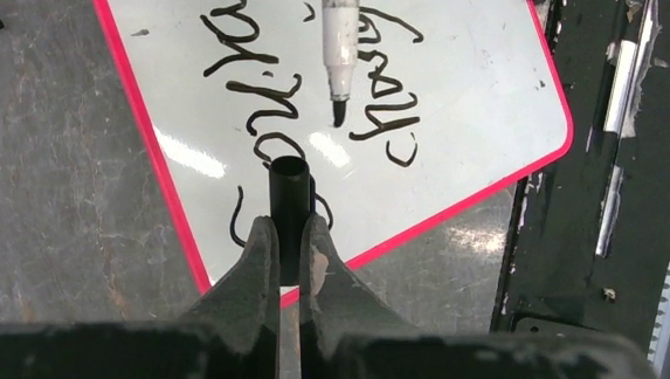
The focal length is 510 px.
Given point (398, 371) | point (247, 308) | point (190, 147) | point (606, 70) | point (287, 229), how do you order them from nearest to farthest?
point (398, 371) → point (247, 308) → point (287, 229) → point (190, 147) → point (606, 70)

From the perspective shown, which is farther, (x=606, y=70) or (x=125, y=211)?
(x=125, y=211)

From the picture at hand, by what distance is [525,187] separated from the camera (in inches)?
16.49

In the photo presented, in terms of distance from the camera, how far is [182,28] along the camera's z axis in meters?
0.231

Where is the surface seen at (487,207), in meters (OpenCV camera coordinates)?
(0.123, 0.014, 0.424)

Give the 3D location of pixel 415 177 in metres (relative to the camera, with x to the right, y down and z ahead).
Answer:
(0.046, -0.007, 0.297)

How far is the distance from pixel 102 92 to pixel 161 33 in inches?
9.88

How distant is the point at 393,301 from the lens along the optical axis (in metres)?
0.443

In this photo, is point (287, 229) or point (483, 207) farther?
point (483, 207)

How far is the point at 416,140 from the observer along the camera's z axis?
30.0 centimetres

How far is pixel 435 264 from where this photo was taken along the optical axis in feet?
1.425

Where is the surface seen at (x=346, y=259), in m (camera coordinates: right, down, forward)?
(0.005, 0.036, 0.267)

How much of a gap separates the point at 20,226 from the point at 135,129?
0.505 ft

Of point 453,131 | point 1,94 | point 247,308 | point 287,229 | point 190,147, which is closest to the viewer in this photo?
point 247,308

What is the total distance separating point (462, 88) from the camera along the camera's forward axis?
32.5 centimetres

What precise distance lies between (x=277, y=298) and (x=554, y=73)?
35.2 centimetres

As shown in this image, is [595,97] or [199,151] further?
[595,97]

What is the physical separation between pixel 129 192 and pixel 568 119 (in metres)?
0.370

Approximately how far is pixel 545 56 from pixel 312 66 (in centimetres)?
19.9

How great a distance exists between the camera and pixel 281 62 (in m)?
0.257

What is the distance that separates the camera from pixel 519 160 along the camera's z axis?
1.141 ft

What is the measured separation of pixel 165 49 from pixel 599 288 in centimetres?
37.5

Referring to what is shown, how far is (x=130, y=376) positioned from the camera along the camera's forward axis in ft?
0.107
